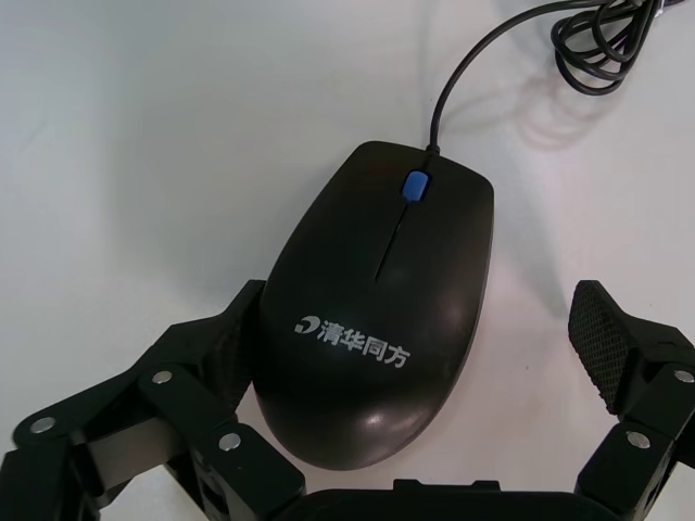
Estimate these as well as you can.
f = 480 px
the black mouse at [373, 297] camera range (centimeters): 12.0
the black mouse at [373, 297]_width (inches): 2.2
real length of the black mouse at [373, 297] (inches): 3.8
